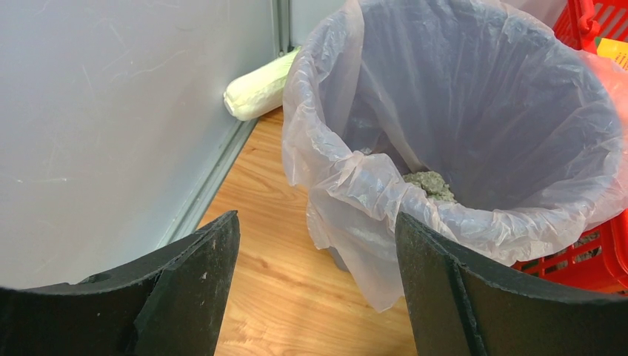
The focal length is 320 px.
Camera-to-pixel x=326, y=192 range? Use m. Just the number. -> 0.194
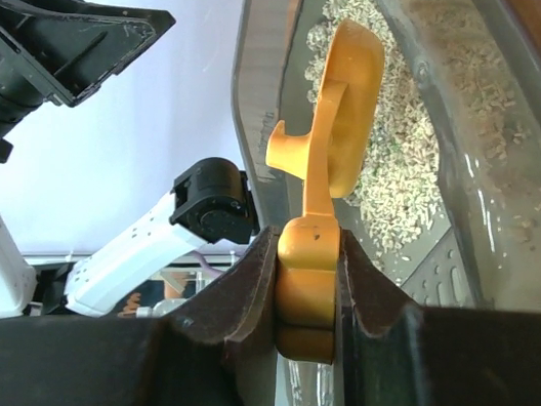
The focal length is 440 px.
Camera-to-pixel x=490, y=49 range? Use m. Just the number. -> 0.135
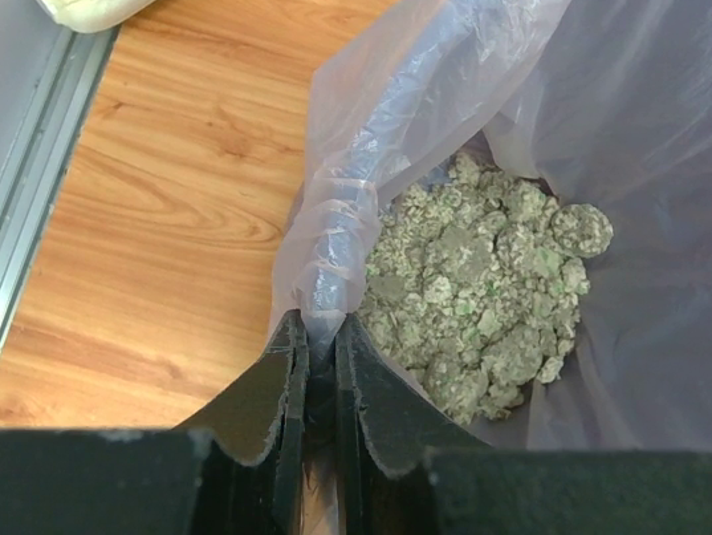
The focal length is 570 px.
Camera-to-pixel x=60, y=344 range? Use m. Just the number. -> 0.385
